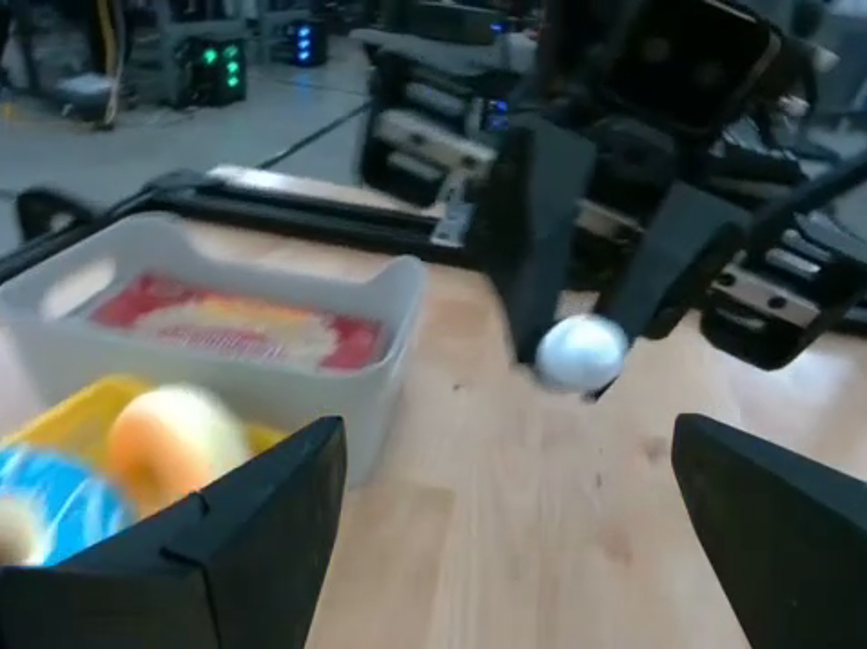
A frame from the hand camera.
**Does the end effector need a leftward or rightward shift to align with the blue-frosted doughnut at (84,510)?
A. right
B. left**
B

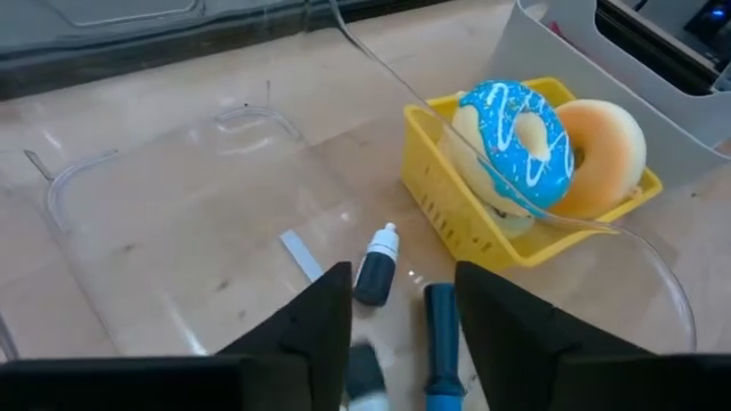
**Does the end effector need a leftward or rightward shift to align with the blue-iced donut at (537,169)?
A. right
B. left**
A

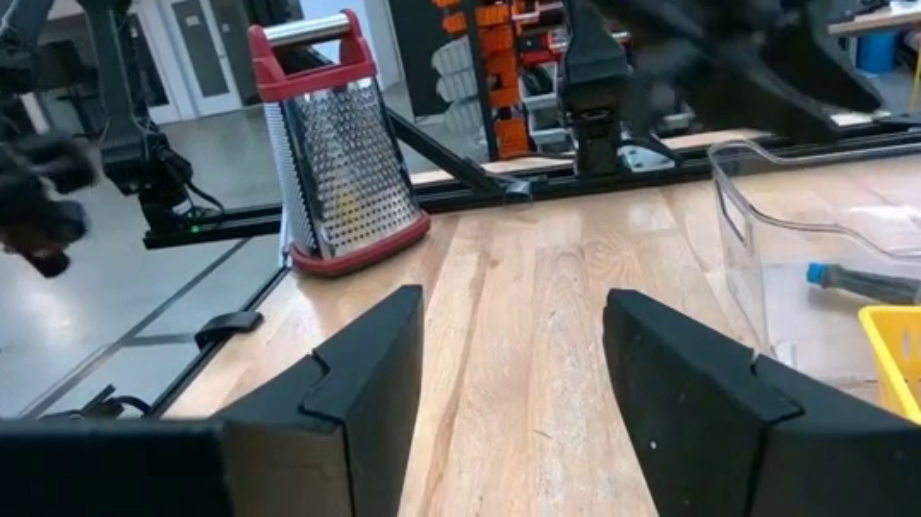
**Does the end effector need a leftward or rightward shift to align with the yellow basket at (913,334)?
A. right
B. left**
A

